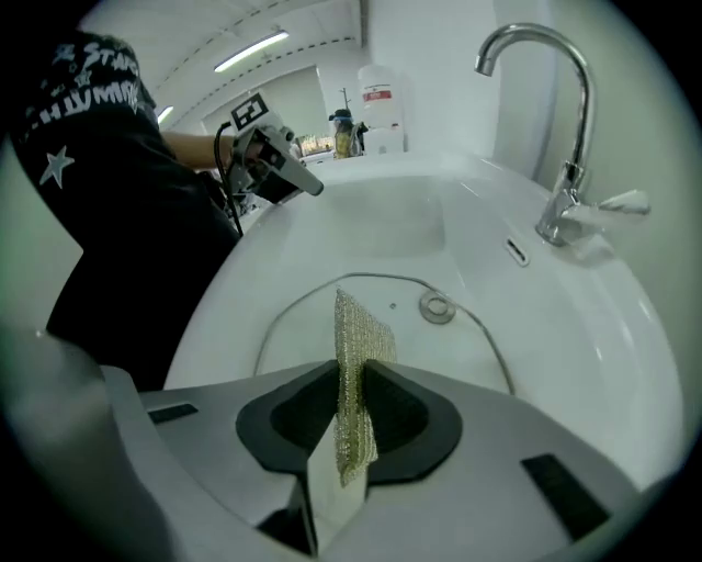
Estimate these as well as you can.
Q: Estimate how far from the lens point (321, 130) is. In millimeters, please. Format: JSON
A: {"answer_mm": 2740}
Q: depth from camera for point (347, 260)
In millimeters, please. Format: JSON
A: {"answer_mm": 369}
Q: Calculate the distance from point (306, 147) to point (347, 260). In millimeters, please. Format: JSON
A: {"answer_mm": 3981}
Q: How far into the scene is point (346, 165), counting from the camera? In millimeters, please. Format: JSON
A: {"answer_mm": 461}
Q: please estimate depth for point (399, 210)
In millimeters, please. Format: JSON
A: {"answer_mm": 411}
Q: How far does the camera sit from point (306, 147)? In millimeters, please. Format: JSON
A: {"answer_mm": 2976}
